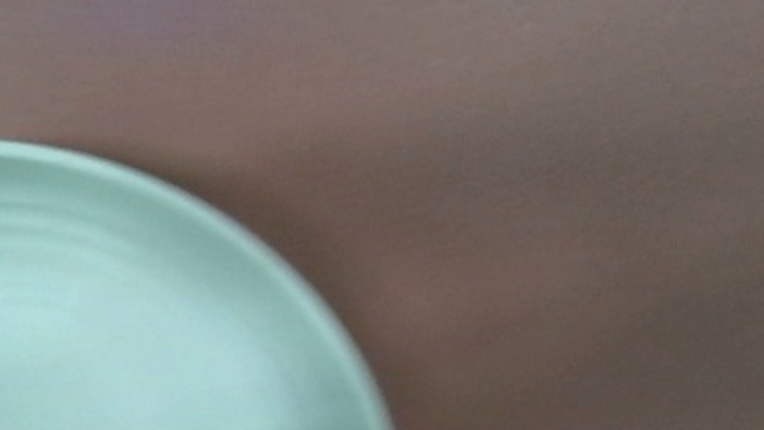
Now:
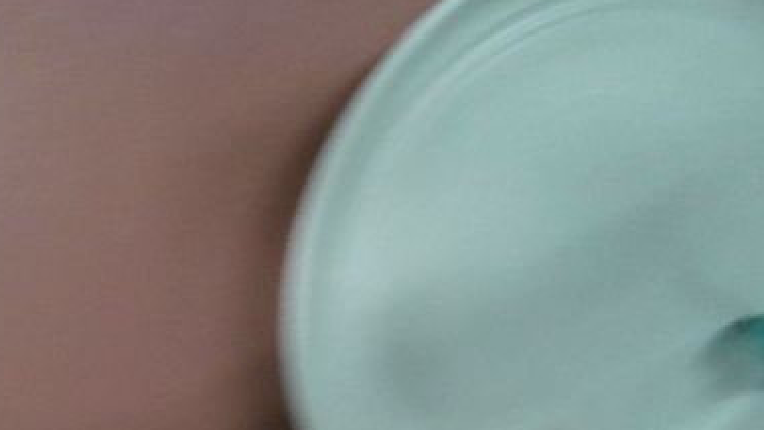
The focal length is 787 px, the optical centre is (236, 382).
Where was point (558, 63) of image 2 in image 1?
out of view
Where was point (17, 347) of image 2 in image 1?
out of view
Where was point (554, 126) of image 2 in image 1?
out of view
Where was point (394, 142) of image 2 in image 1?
out of view
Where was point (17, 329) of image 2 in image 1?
out of view
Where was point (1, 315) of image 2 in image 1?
out of view
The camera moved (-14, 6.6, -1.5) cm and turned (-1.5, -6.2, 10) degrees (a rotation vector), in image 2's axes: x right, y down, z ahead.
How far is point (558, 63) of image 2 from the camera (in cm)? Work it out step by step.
Same point in image 1: out of view, so can't triangulate
Estimated depth ≈ 20.8 cm
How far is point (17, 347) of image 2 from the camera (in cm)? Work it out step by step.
Same point in image 1: out of view, so can't triangulate
Estimated depth ≈ 23.3 cm
